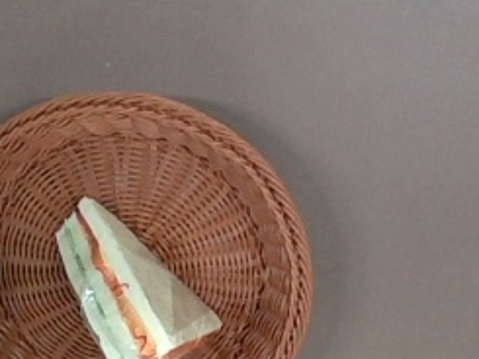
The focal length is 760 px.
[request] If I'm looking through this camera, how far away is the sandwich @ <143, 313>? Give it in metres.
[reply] Close to 0.526 m.
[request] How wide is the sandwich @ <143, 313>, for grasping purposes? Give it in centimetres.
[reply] 6.9 cm or so.
